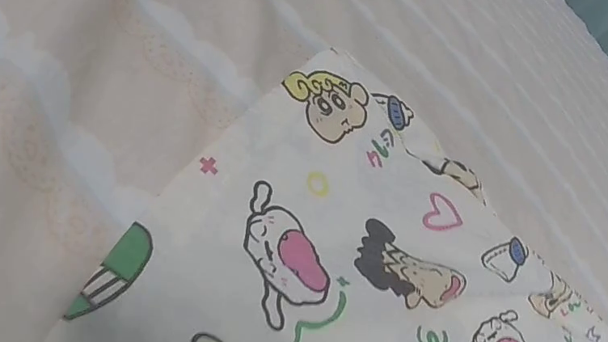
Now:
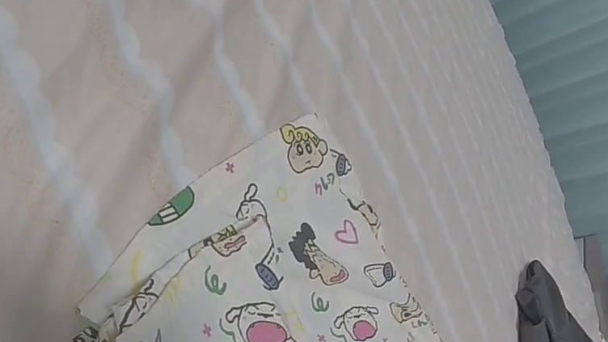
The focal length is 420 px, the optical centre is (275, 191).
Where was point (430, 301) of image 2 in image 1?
[570, 270]
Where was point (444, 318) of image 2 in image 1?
[591, 285]
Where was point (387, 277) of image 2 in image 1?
[518, 260]
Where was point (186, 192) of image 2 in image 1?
[134, 234]
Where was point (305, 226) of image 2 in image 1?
[372, 225]
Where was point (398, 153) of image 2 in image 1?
[463, 83]
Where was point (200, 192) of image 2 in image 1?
[163, 226]
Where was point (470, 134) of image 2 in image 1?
[529, 46]
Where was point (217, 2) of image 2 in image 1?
out of view
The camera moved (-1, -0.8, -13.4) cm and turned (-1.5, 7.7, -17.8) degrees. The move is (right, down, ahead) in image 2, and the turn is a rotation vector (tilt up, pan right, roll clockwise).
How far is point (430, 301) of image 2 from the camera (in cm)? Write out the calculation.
Same point in image 1: (570, 270)
Lens distortion: too large to triangulate
Depth by eye ≈ 45.8 cm
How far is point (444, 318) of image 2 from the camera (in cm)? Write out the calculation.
Same point in image 1: (591, 285)
Lens distortion: too large to triangulate
Depth by eye ≈ 47.5 cm
